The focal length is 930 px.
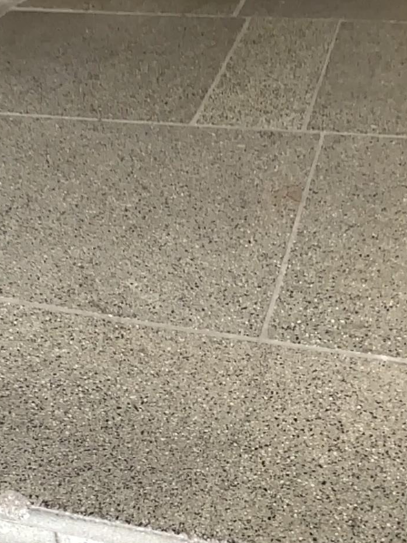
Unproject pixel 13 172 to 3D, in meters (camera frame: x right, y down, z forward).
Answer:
(-0.38, -0.20, 1.89)

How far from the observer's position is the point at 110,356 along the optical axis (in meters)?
1.38

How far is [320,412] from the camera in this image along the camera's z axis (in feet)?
4.10

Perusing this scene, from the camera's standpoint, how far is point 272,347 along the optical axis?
1.38 m

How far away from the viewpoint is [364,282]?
152cm

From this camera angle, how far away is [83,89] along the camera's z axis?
2255mm

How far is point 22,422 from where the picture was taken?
1258 mm

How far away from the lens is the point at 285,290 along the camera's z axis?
4.95ft

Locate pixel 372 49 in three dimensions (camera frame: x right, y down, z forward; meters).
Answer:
(0.42, -0.55, 2.40)

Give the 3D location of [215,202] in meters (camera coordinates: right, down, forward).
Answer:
(0.02, -0.13, 1.76)

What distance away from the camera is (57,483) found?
1160mm

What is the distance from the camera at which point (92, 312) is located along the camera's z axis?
1.48 metres
